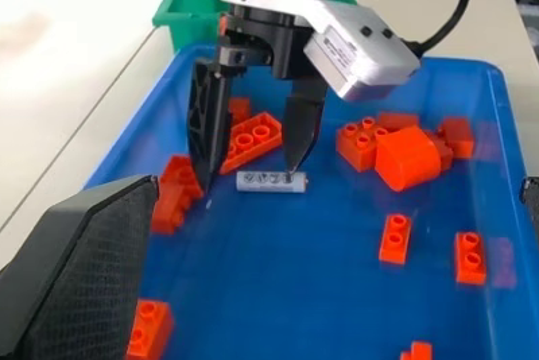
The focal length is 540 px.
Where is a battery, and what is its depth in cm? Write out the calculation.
Location: (248, 181)
Edge pixels: (236, 182), (306, 182)
Size in pixels = 306 - 236 = 70 px
Actual size ≈ 4.6 cm
Distance = focal length × actual size / size in pixels = 540 × 4.6 / 70 = 35.5 cm
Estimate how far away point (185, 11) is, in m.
0.459
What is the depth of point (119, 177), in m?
0.299
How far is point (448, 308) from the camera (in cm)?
28.2
